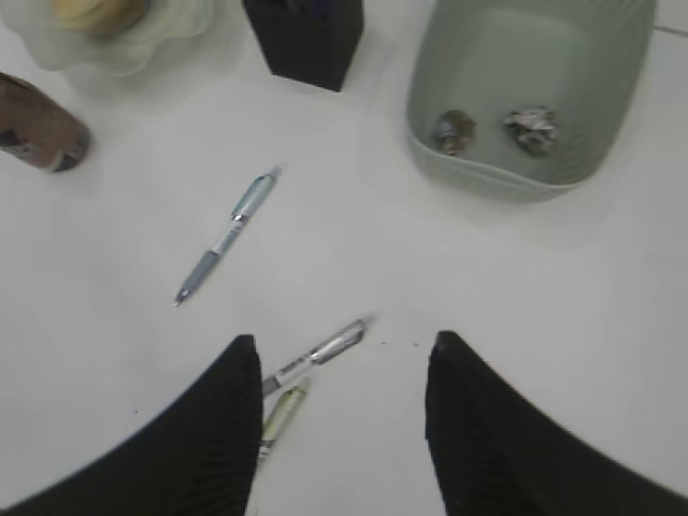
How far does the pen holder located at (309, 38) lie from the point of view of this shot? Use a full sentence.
From the viewpoint of this photo, the pen holder located at (309, 38) is 41.8 cm away.
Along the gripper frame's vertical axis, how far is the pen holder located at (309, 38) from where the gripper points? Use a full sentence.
To bring the jaws onto the pen holder located at (309, 38) vertically in the wrist view, the gripper should travel 4.3 cm up.
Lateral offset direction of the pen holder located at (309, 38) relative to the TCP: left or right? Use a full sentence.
To bring the tool in line with the pen holder located at (309, 38), nudge it left.
